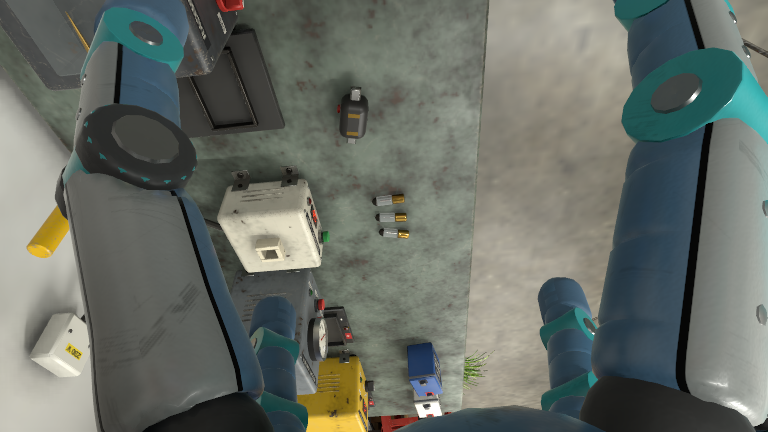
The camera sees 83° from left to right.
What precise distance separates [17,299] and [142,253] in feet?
2.409

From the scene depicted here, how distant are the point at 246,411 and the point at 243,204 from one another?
689mm

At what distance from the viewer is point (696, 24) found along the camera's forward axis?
6.2 centimetres

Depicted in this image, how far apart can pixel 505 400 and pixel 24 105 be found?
12.644 ft

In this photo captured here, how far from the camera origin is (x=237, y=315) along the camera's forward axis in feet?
0.182

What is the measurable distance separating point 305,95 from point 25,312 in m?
0.497

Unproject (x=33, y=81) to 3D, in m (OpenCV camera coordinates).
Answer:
(-0.489, -0.188, 0.607)

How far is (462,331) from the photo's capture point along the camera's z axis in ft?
3.769

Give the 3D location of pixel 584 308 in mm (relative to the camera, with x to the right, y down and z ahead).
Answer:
(65, 30, 141)

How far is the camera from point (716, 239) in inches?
1.79

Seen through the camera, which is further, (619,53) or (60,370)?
(619,53)

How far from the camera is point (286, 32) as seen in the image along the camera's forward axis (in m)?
0.565

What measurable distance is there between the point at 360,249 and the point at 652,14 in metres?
0.834

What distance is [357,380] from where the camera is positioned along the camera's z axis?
3.833 feet

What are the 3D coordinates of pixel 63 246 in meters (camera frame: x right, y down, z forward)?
(-0.505, 0.048, 0.686)

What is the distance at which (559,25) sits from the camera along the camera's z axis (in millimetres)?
1388

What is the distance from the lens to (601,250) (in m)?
2.234

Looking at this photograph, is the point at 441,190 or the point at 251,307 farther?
the point at 251,307

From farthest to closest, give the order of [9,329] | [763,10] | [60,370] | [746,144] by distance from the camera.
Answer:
[763,10]
[60,370]
[9,329]
[746,144]

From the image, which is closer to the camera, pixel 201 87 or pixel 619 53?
pixel 201 87

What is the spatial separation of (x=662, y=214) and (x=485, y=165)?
180.9cm

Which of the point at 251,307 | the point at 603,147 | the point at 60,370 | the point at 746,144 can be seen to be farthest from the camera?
the point at 603,147

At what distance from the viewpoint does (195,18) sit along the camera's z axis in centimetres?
41.6
